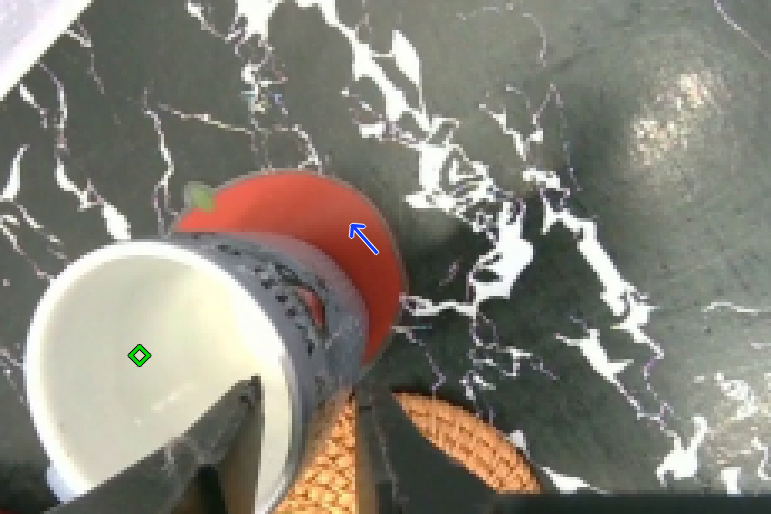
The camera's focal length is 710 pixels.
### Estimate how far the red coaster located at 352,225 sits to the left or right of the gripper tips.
1.2 centimeters to the right

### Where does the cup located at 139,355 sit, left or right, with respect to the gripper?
left

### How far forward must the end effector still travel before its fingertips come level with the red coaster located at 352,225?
8.3 centimeters

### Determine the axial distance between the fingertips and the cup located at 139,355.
2.1 centimeters

